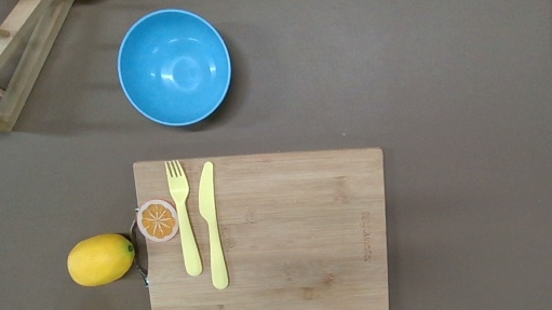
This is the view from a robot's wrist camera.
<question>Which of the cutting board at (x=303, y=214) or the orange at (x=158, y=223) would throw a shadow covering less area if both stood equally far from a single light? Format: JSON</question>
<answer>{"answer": "the orange"}</answer>
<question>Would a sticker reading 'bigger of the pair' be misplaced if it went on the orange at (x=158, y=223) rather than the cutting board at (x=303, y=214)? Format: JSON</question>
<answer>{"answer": "yes"}</answer>
